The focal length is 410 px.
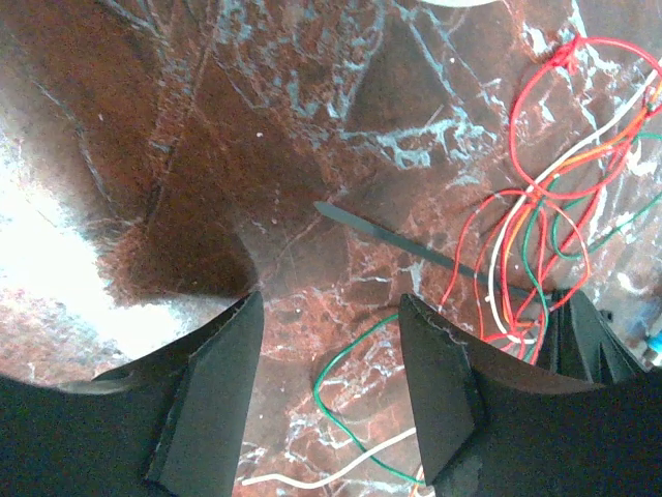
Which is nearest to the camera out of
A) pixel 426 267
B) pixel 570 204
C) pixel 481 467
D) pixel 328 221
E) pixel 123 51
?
pixel 481 467

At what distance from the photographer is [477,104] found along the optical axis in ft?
0.521

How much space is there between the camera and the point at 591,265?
276 mm

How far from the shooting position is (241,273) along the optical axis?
0.145 m

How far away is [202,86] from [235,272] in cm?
6.3

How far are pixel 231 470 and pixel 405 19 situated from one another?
145mm

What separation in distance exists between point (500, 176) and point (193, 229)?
0.449 feet

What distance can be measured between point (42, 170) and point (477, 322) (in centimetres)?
21.9

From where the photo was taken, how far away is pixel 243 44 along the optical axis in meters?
0.110

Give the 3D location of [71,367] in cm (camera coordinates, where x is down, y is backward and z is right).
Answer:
(3.9, -13.2, -8.6)

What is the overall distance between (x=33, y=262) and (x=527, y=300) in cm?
25.0

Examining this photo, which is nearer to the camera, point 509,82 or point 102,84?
point 102,84

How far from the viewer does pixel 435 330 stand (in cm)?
10.5

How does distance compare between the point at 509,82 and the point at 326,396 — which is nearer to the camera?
the point at 509,82

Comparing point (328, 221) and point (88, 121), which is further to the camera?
point (328, 221)

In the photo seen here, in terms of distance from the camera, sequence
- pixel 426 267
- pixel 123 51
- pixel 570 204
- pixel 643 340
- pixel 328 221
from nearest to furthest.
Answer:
pixel 123 51
pixel 328 221
pixel 426 267
pixel 570 204
pixel 643 340

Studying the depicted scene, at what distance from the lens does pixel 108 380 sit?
7.3 cm

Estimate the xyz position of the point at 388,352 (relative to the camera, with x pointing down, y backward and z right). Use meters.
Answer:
(0.053, -0.211, 0.029)

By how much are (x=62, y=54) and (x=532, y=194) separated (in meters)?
0.194

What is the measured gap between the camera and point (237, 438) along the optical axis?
11.6cm

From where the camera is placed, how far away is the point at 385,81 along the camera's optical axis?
0.135 meters

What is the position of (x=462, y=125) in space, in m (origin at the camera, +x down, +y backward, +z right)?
(-0.049, -0.161, 0.052)

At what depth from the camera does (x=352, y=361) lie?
0.657 ft
